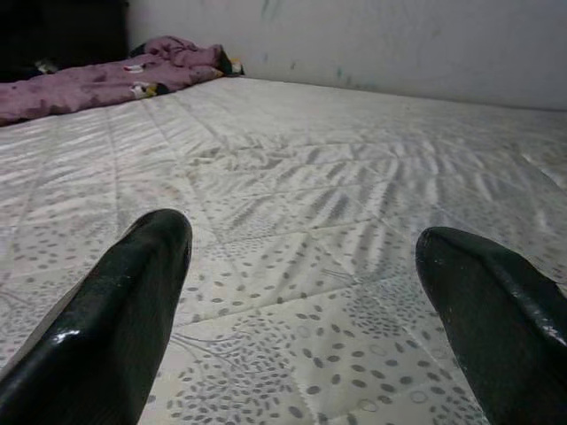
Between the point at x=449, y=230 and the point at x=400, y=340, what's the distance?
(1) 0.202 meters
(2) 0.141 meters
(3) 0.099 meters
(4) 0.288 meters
1
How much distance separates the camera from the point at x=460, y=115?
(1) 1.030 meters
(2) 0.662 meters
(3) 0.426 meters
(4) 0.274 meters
1
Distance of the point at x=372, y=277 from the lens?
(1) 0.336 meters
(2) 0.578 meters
1
